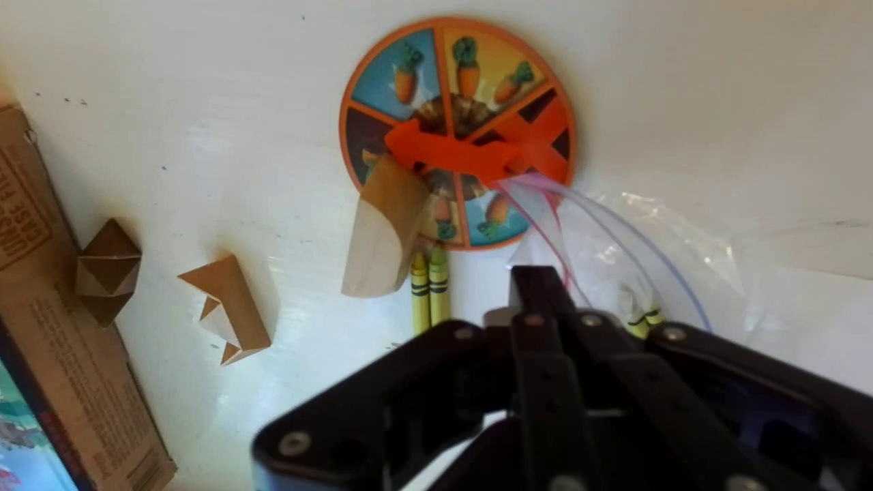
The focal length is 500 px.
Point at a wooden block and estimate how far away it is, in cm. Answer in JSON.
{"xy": [395, 193], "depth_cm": 19.7}
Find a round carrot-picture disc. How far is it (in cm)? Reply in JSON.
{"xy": [450, 67], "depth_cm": 18.2}
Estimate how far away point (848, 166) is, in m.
0.17
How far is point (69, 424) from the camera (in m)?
0.30
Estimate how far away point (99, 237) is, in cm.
26.4
